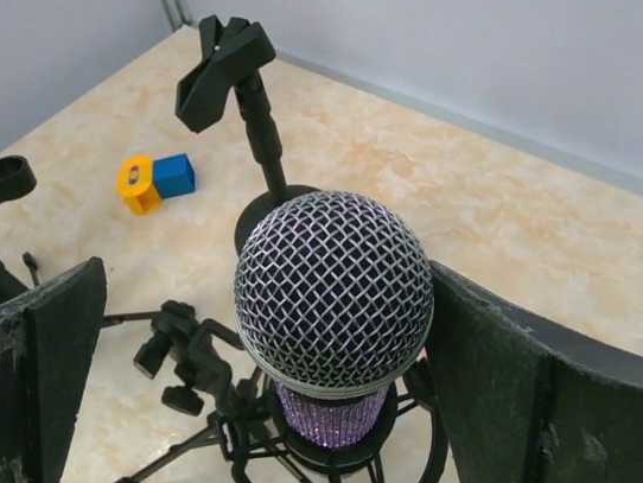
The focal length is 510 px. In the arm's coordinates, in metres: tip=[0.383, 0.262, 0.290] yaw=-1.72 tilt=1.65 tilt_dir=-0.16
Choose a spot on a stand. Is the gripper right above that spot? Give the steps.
Stand: pixel (246, 401)
Where the gripper would land: below the picture
Offset right in the picture: about -0.022 m
Offset up in the picture: about 0.002 m
Picture right, in the arm's axes = (cos(yaw), sin(yaw)) = (cos(-1.72), sin(-1.72)) = (-0.149, -0.989)
Picture up, in the arm's axes = (-sin(yaw), cos(yaw)) = (0.989, -0.149)
Move = offset right * picture right + offset up * picture up = -0.022 * (-0.149, -0.989) + 0.002 * (0.989, -0.149) = (0.005, 0.021) m
New position = tip + move = (0.383, 0.262) + (0.005, 0.021) = (0.388, 0.283) m
Length of the move = sqrt(0.005^2 + 0.021^2) = 0.022 m
Lined up (within 0.02 m)? 0.022 >= 0.02, so no
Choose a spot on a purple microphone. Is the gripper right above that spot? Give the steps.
Purple microphone: pixel (333, 288)
Where the gripper would land: below the picture
Offset right in the picture: about 0.022 m
Offset up in the picture: about -0.027 m (as if seen from straight overhead; perspective puts the point's pixel above the landing spot)
Picture right, in the arm's axes = (cos(yaw), sin(yaw)) = (cos(-1.72), sin(-1.72)) = (-0.149, -0.989)
Picture up, in the arm's axes = (-sin(yaw), cos(yaw)) = (0.989, -0.149)
Move = offset right * picture right + offset up * picture up = 0.022 * (-0.149, -0.989) + (-0.027) * (0.989, -0.149) = (-0.030, -0.018) m
New position = tip + move = (0.383, 0.262) + (-0.030, -0.018) = (0.353, 0.244) m
Length of the move = sqrt((-0.030)^2 + (-0.018)^2) = 0.035 m
Lined up (within 0.02 m)? 0.035 >= 0.02, so no
